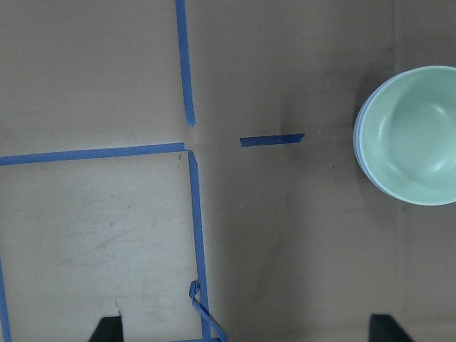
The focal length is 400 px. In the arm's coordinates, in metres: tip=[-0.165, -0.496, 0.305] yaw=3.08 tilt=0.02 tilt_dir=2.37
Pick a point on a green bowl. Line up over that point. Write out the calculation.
Green bowl: pixel (424, 128)
Where the gripper would land: (224, 193)
Gap right in the image ≈ 0.225 m
Gap up in the image ≈ 0.073 m
Image right, in the arm's axes = (cos(yaw), sin(yaw)) = (cos(3.08), sin(3.08)) = (-0.998, 0.062)
Image up, in the arm's axes = (-sin(yaw), cos(yaw)) = (-0.062, -0.998)
Move = gap right · image right + gap up · image up = 0.225 · (-0.998, 0.062) + 0.073 · (-0.062, -0.998) = (-0.229, -0.059) m
Goal = tip + move = (-0.165, -0.496) + (-0.229, -0.059) = (-0.394, -0.555) m
Distance to move = √((-0.229)² + (-0.059)²) = 0.236 m
Lined up before the move (within 0.02 m)? 0.236 ≥ 0.02, so no
